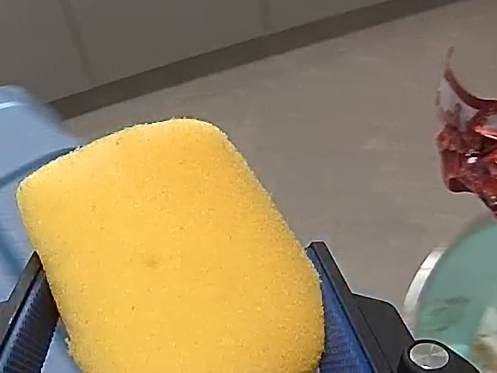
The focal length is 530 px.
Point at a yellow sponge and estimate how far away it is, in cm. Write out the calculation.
Location: (181, 280)
Edge pixels: (68, 331), (287, 225)
Apparent span = sqrt((287 - 68)^2 + (331 - 225)^2) = 243 px
Actual span: about 4.9 cm
Distance = focal length * actual span / apparent span = 530 * 4.9 / 243 = 10.7 cm
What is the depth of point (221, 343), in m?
0.090
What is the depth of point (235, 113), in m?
1.145
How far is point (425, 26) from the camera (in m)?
1.241
